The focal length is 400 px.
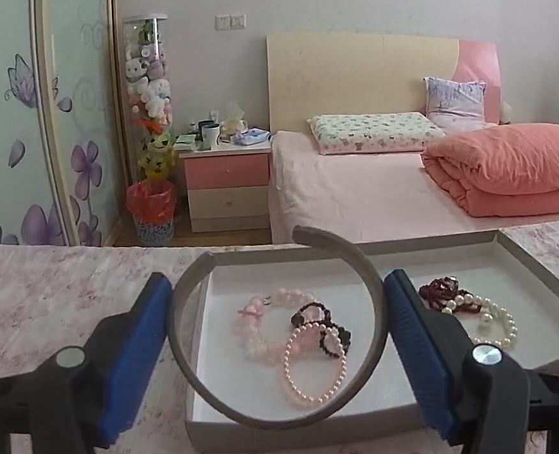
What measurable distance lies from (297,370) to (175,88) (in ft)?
7.097

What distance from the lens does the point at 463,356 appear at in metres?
0.078

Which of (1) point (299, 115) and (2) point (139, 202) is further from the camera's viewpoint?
(1) point (299, 115)

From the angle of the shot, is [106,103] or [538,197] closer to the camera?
[538,197]

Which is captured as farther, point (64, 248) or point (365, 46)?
point (365, 46)

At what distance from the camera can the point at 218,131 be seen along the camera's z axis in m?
2.045

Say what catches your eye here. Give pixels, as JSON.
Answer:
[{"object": "flat grey cuff bangle", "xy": [368, 277]}]

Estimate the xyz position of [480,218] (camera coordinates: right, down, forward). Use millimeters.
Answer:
(672, -14, 1201)

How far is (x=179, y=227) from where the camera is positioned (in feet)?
7.143

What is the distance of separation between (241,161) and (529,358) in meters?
1.817

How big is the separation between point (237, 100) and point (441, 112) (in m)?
1.199

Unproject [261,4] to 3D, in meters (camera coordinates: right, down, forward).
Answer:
(-0.102, -1.256, 1.983)

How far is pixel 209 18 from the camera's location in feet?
6.546

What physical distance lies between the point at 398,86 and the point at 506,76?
2.914 feet

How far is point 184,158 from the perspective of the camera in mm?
1952

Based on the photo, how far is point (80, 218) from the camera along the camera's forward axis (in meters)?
1.634

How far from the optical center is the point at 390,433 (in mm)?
227

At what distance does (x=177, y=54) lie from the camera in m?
2.068
